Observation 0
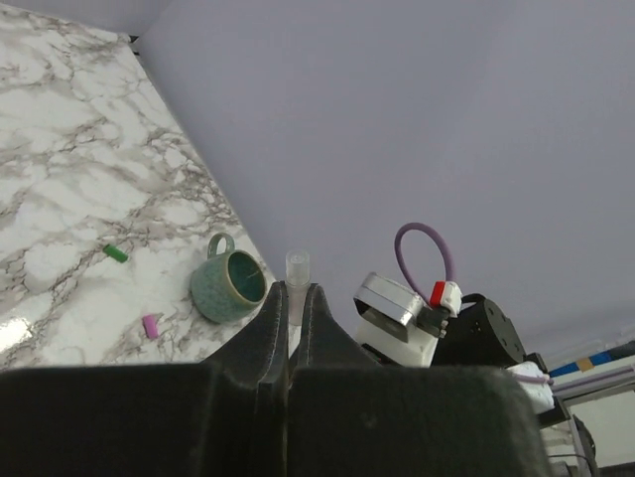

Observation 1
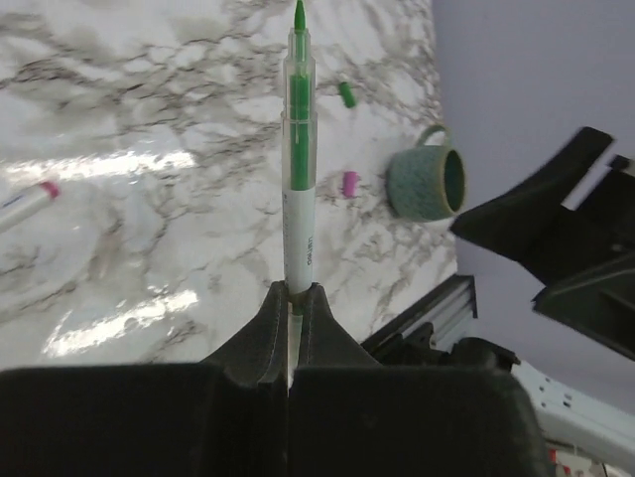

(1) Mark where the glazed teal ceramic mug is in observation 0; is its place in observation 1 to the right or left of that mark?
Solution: right
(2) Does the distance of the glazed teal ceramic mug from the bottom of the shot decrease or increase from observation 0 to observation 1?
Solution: increase
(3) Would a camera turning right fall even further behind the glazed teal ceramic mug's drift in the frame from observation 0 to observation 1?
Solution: no
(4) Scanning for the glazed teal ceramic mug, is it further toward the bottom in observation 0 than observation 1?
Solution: yes
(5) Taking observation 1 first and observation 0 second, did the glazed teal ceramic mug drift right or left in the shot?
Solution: left
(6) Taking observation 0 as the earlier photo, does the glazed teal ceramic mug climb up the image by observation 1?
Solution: yes
